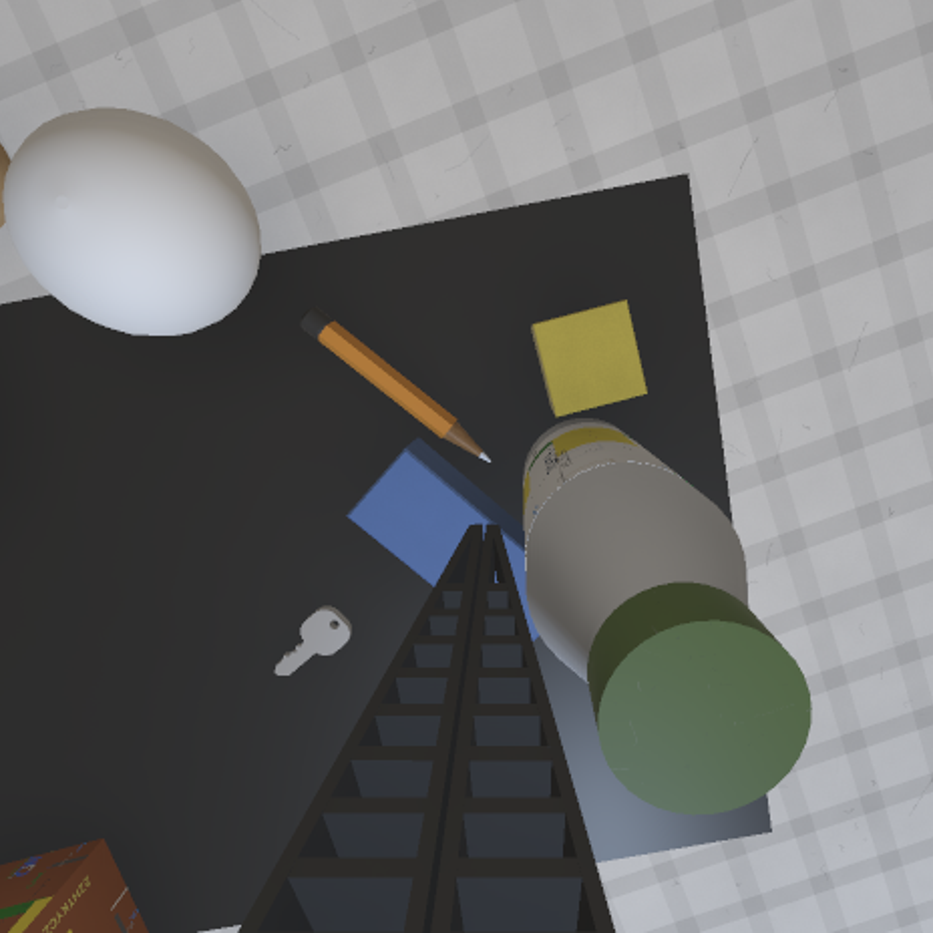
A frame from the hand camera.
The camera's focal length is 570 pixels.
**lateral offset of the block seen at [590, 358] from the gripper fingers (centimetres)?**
For the block seen at [590, 358]: 3.0 cm to the right.

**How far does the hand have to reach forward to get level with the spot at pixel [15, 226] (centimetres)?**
Approximately 6.6 cm.

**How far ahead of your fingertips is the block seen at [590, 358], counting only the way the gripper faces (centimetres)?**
Looks like 8.2 cm.

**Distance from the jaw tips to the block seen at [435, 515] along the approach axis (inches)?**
Around 2.5 in to go.

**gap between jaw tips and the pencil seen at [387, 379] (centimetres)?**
10.9 cm.

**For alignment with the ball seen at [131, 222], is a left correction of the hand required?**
Yes

